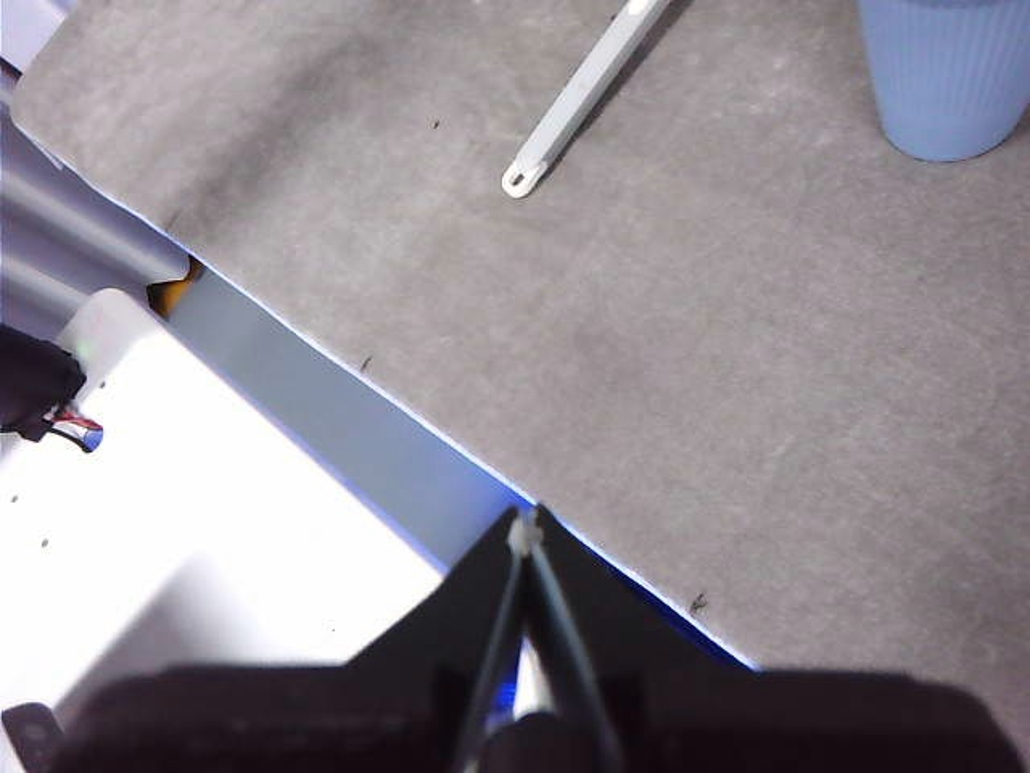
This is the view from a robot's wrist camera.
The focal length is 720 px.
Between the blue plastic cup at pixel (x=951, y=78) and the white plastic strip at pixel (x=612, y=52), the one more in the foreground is the blue plastic cup.
